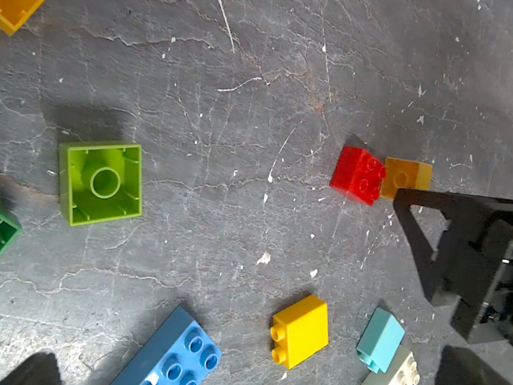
* **required jaw opening for the yellow brick seen at (300,333) (meters):** 0.042
